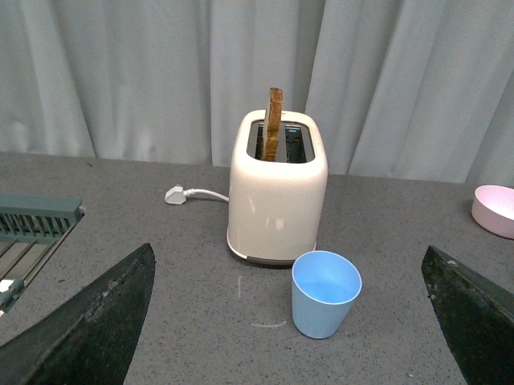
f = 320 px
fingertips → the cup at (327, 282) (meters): 0.333
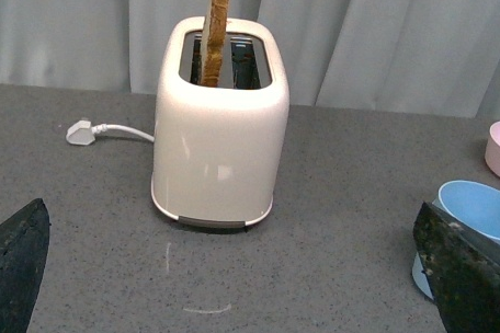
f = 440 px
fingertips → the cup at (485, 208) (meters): 0.423
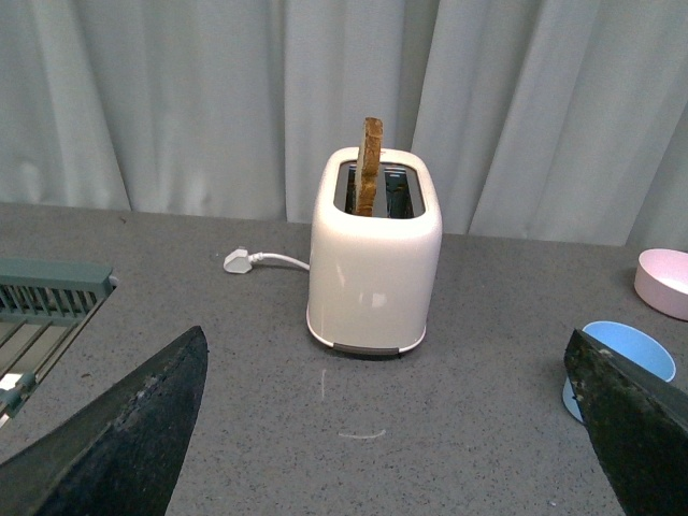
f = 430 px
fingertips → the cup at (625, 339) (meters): 0.416
